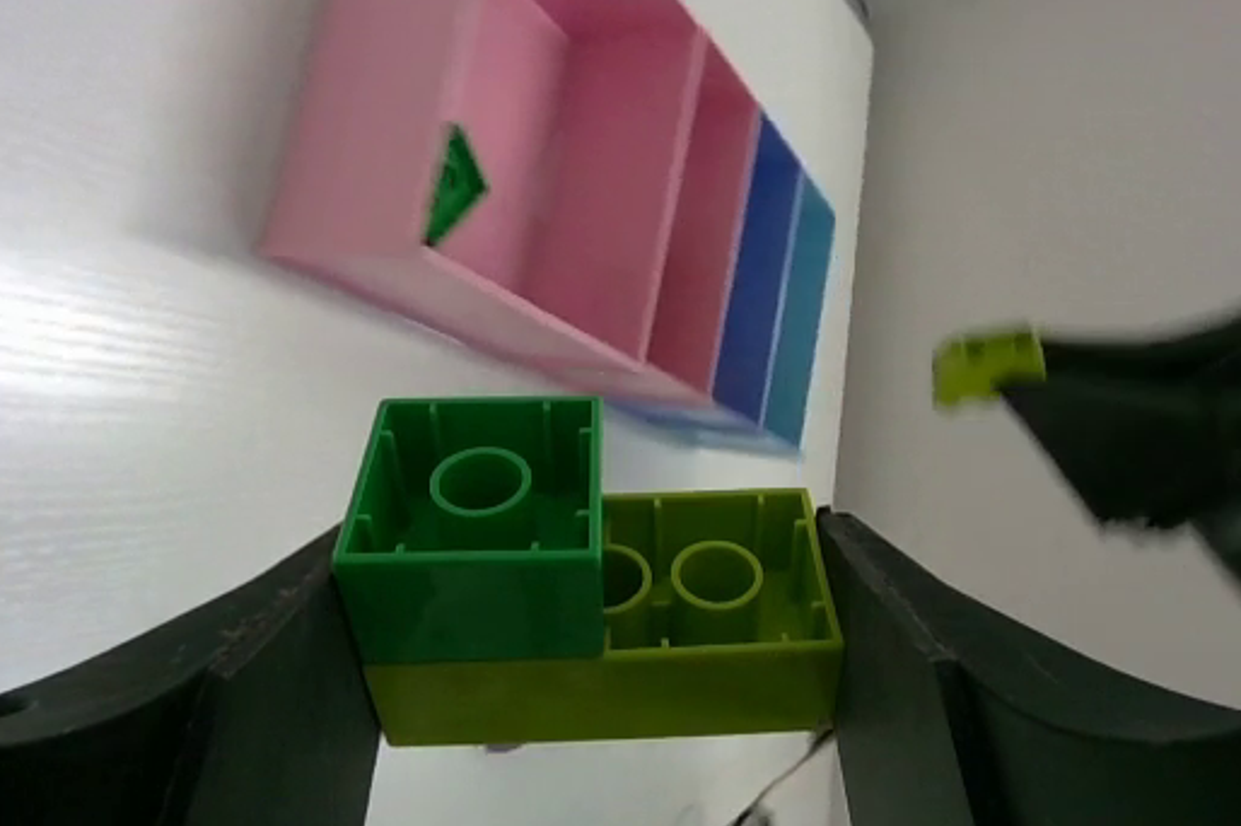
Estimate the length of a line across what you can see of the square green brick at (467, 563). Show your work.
Physical size ≈ 3.7 cm
Endpoints: (466, 399), (469, 660)
Apparent size = sqrt((469 - 466)^2 + (660 - 399)^2) = 261 px
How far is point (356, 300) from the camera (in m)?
0.359
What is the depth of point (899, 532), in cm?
93.4
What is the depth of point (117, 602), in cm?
28.2
